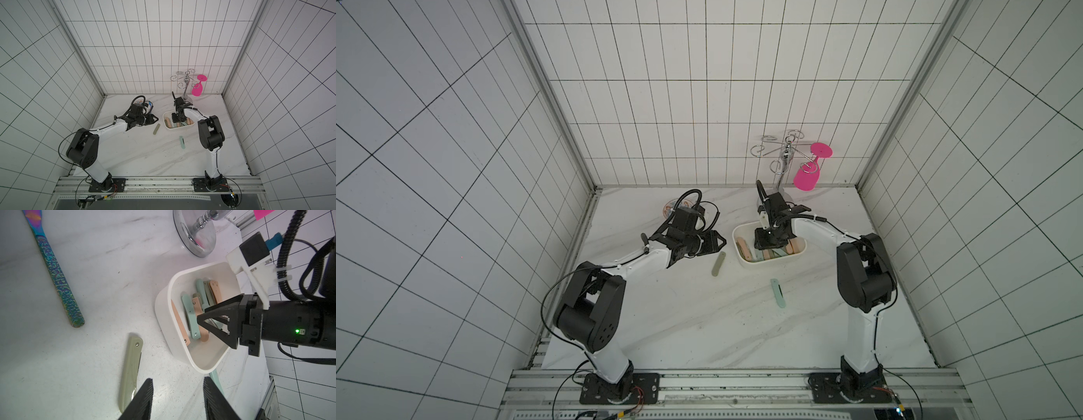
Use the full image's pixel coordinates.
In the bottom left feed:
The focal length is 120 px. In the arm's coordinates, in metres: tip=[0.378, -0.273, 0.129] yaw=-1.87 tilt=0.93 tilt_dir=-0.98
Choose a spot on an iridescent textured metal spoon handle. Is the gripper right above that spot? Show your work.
Iridescent textured metal spoon handle: pixel (58, 273)
Going straight down, the gripper lands at: (174, 382)
Offset right in the image ~ -0.090 m
Offset up in the image ~ 0.104 m
Image right, in the arm's axes = (cos(yaw), sin(yaw)) = (cos(-1.87), sin(-1.87)) = (-0.295, -0.956)
Image up, in the arm's axes = (-sin(yaw), cos(yaw)) = (0.956, -0.295)
Move = offset right * image right + offset up * image up = -0.090 * (-0.295, -0.956) + 0.104 * (0.956, -0.295) = (0.126, 0.055) m
New position = tip + move = (0.378, -0.273) + (0.126, 0.055) = (0.504, -0.218) m
Length of the move = sqrt(0.126**2 + 0.055**2) = 0.137 m
Lined up (within 0.02 m)? 0.137 >= 0.02, so no
